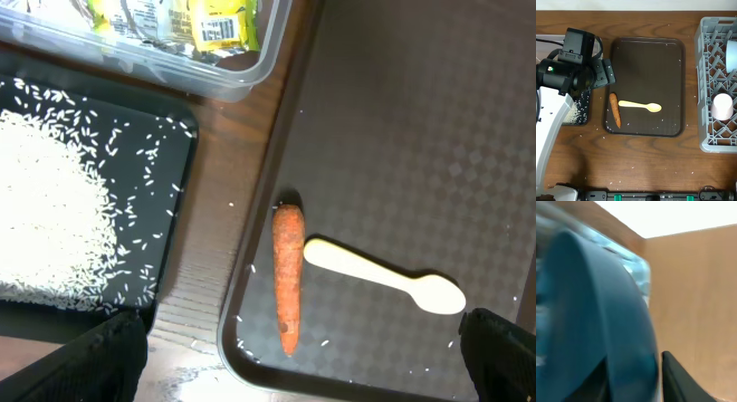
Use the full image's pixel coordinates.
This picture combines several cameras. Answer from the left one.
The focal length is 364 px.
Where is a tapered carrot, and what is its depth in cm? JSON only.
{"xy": [288, 274], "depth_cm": 29.5}
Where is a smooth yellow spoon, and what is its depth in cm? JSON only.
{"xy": [382, 277], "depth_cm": 33.2}
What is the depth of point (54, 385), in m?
0.06
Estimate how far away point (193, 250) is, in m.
0.30
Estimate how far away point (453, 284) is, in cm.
34.8
